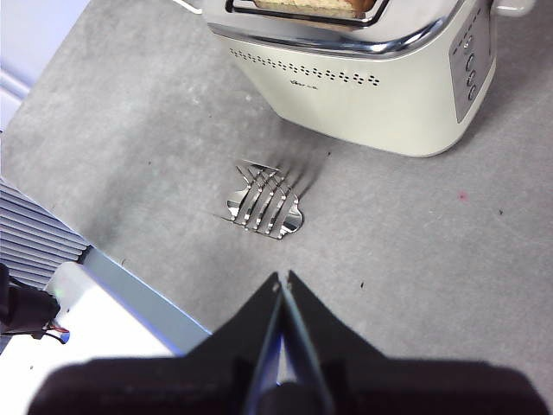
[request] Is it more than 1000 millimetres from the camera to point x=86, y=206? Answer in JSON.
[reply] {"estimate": false}
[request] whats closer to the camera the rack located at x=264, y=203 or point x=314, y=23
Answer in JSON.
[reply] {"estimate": "point x=314, y=23"}
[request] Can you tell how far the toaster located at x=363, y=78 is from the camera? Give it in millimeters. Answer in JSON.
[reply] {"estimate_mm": 309}
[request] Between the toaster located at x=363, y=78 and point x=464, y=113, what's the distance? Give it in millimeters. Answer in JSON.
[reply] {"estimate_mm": 122}
